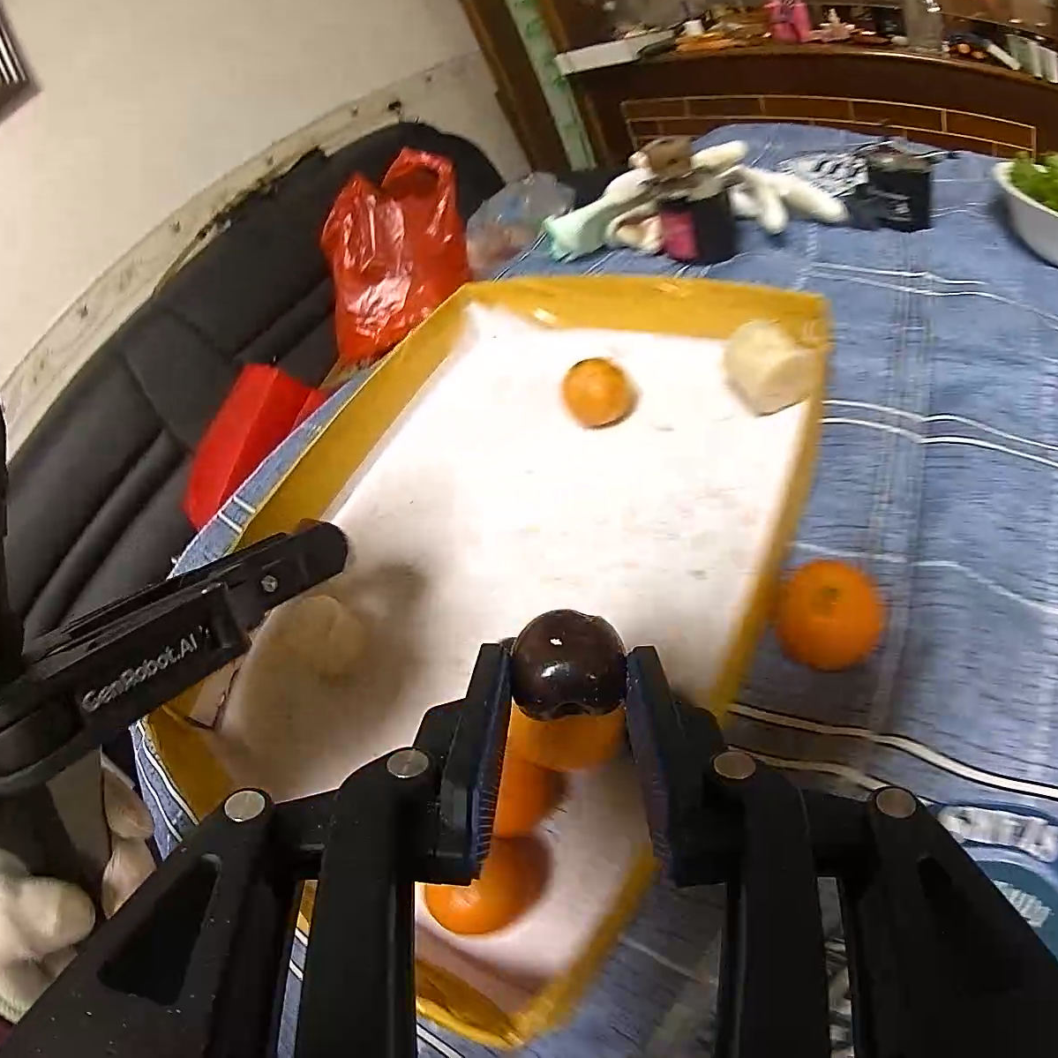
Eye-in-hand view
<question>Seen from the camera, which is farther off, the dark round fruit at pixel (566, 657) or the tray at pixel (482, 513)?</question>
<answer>The tray</answer>
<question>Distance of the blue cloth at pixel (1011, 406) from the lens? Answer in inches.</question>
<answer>About 7.6 inches</answer>
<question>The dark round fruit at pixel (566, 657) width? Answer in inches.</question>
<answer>About 1.0 inches</answer>
